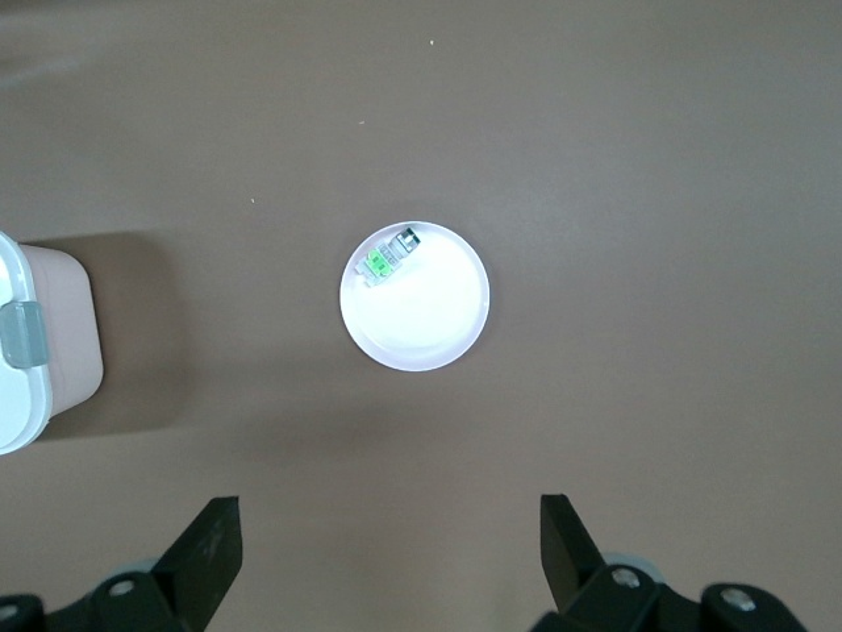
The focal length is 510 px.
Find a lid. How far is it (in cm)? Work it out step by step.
Location: (24, 378)
Endpoints: (25, 258), (25, 444)
Size in pixels = 444 - 258 = 186 px
Physical size ≈ 18.9 cm
Distance = focal length × physical size / size in pixels = 510 × 18.9 / 186 = 51.8 cm
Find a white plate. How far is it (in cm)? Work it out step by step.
Location: (416, 321)
Endpoints: (414, 221), (414, 370)
Size in pixels = 370 - 221 = 149 px
Physical size ≈ 18.6 cm
Distance = focal length × physical size / size in pixels = 510 × 18.6 / 149 = 63.7 cm
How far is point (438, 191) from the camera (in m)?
0.637
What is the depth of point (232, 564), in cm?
14.3
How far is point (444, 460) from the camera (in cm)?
66.5
